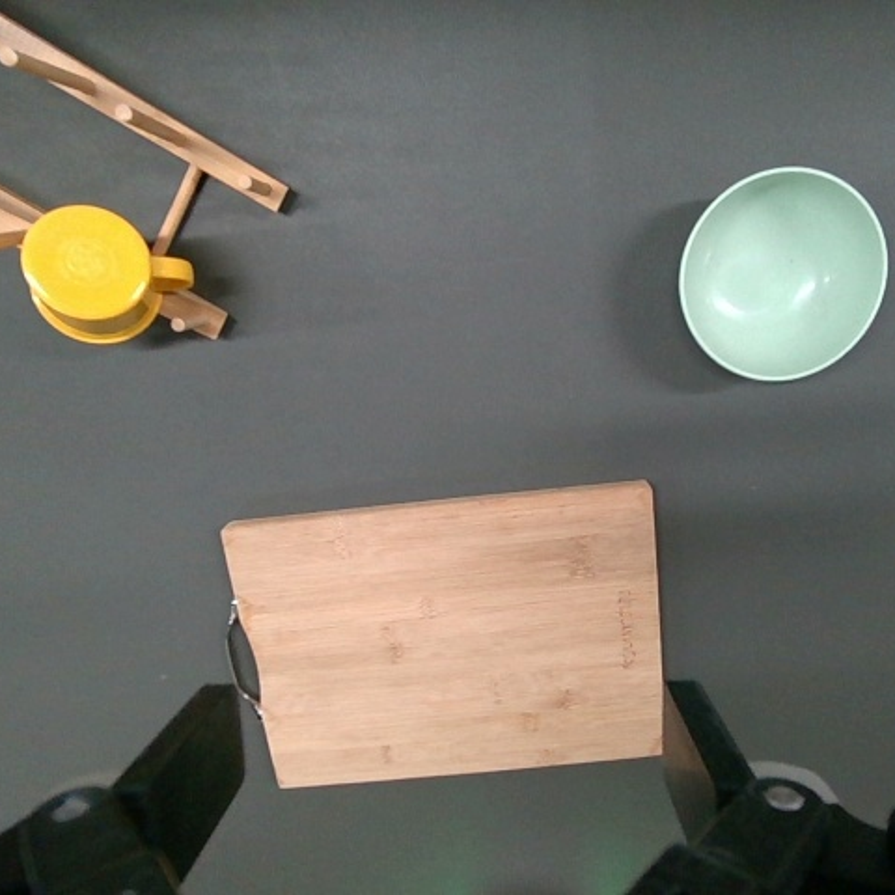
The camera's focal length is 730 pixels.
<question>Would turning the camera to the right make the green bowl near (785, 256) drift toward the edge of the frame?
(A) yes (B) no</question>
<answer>B</answer>
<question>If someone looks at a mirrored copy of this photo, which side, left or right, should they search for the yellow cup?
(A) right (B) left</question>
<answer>A</answer>
